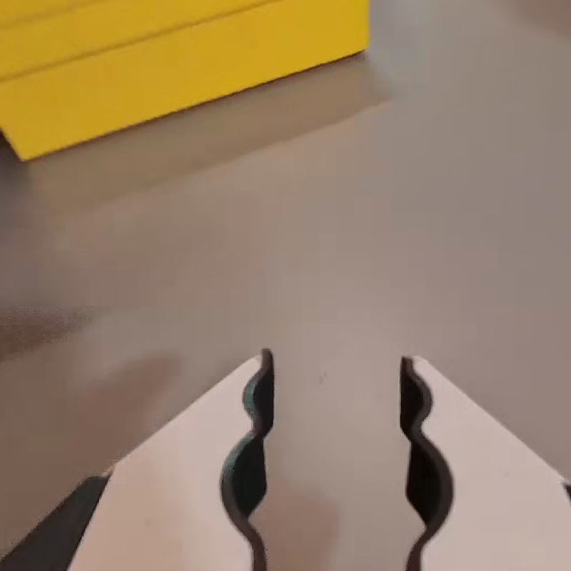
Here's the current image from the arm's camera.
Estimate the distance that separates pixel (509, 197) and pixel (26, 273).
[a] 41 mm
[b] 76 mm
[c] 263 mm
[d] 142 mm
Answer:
[c] 263 mm
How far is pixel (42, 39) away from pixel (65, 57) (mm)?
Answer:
15 mm
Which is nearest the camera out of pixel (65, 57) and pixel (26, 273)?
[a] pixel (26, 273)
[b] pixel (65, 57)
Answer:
[a] pixel (26, 273)
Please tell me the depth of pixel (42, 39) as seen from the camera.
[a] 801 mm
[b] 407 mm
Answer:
[b] 407 mm
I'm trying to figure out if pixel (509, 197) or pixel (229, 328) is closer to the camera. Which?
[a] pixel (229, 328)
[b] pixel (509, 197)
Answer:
[a] pixel (229, 328)
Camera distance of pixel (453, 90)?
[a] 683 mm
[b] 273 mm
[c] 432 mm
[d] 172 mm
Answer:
[c] 432 mm
